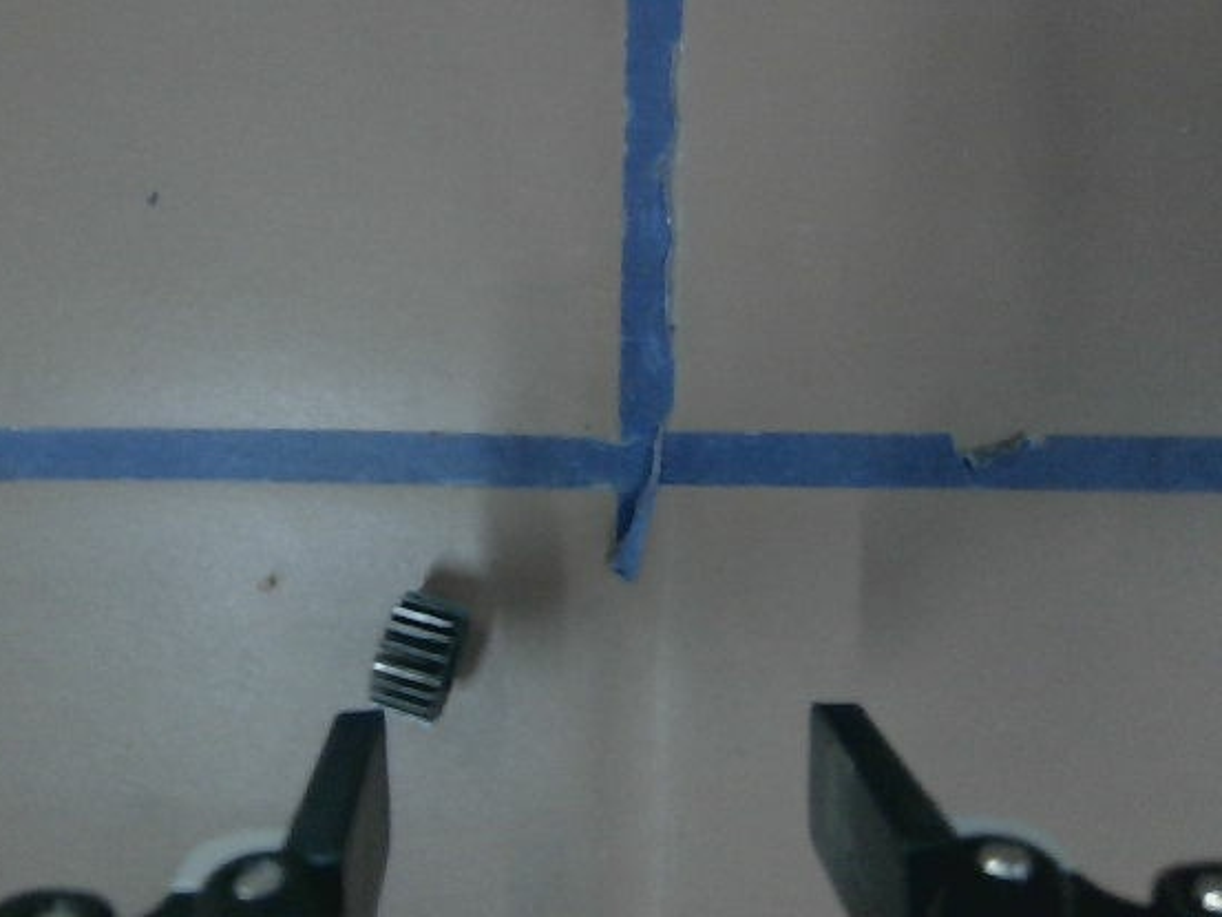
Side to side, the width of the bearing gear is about 1.5 cm.
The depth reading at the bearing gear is 18.4 cm.
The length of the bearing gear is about 2.1 cm.
